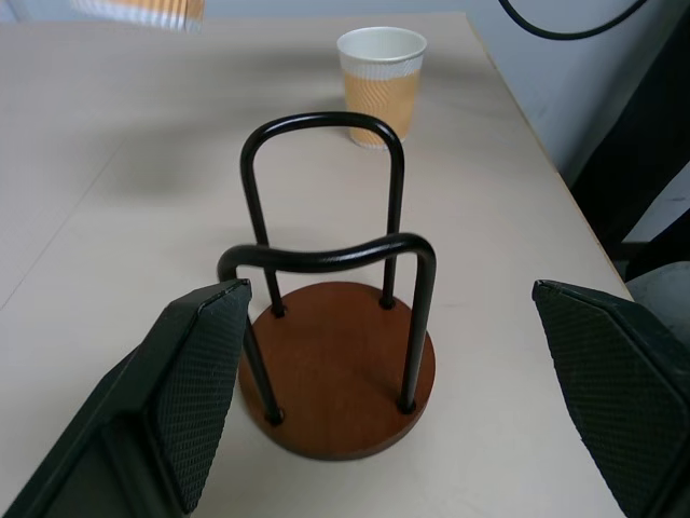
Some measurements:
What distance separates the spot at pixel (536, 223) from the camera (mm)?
302 millimeters.
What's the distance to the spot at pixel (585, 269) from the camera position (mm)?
272 millimeters.
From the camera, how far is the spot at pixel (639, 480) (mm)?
67 millimeters.
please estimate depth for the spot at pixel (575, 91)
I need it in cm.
85.2 centimeters.
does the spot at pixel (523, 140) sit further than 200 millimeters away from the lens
Yes.
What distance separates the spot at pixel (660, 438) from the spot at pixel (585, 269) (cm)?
23.7 centimeters.
